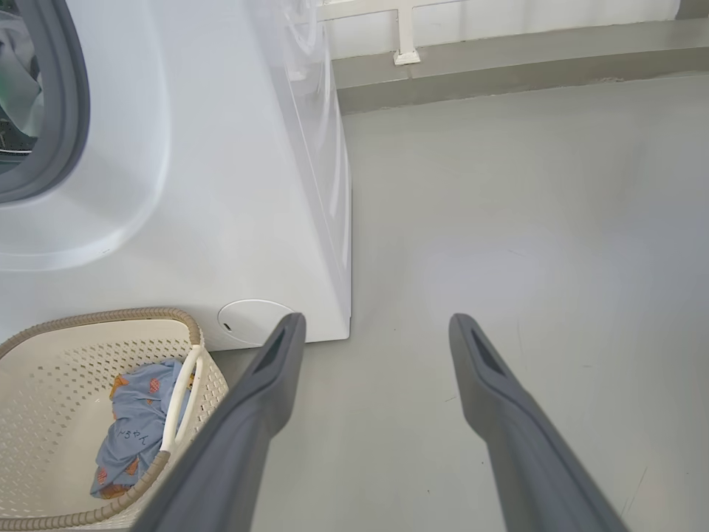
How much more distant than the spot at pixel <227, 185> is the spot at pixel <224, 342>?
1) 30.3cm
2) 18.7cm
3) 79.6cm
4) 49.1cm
2)
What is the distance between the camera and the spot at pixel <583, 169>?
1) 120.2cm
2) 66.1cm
2)
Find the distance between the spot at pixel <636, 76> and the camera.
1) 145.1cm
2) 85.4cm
2)
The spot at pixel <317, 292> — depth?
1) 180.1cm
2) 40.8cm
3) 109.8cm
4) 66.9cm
2)
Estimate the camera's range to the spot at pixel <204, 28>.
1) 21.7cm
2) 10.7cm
1)
